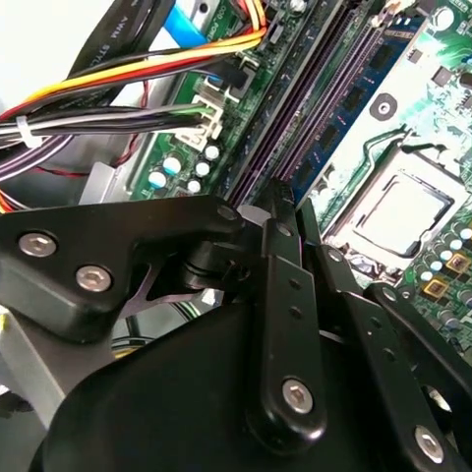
- Set the gripper width for the processor socket: how wide is it (centimeters)? Tell me briefly.
- Close to 5.5 cm.
- Depth reading at the processor socket (centimeters)? Tell me briefly.
- It's about 18.4 cm away.
